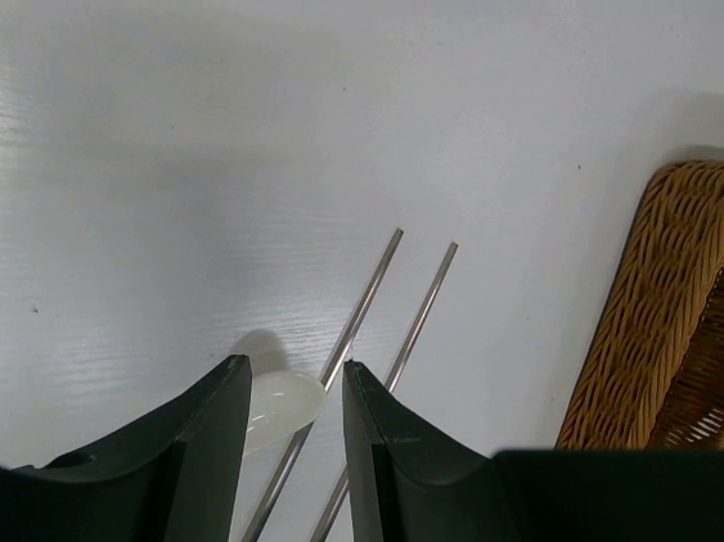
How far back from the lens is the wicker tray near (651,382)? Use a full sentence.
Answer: Measured from the camera, the wicker tray is 32.4 cm away.
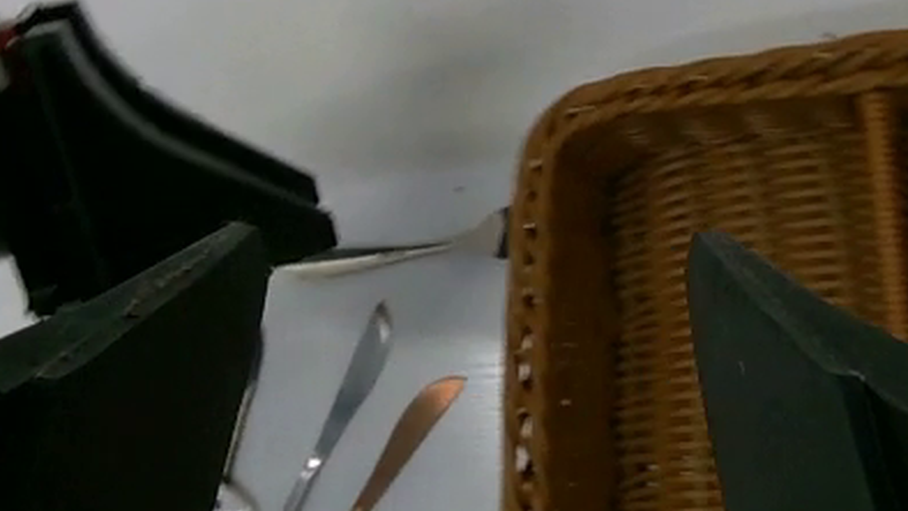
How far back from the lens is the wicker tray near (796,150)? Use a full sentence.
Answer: Measured from the camera, the wicker tray is 34.5 cm away.
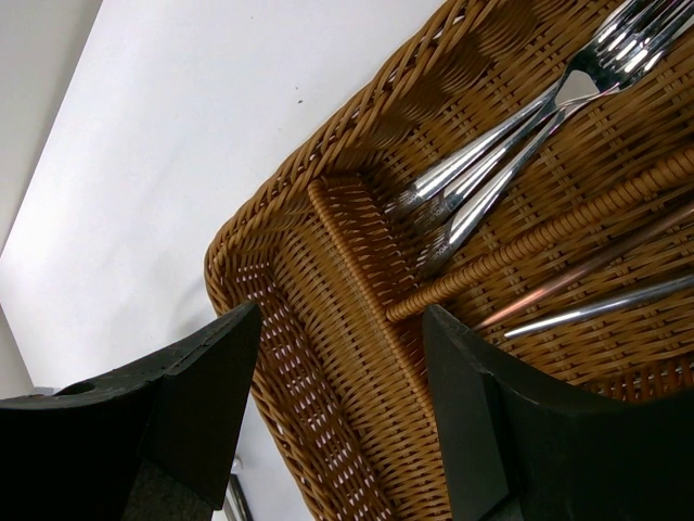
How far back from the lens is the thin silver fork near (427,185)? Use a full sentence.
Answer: Measured from the camera, the thin silver fork near (427,185) is 25.1 cm away.
